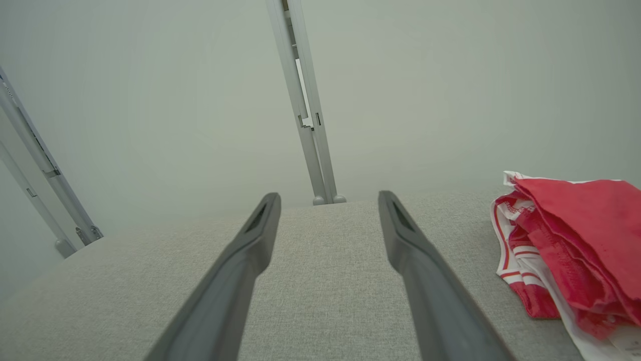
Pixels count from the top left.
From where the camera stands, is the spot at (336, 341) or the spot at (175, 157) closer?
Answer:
The nearer one is the spot at (336, 341).
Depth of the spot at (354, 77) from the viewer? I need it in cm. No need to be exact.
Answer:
About 64 cm.
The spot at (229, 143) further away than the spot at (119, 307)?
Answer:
yes
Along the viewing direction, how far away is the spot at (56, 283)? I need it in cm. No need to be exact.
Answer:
I'd say 42 cm.
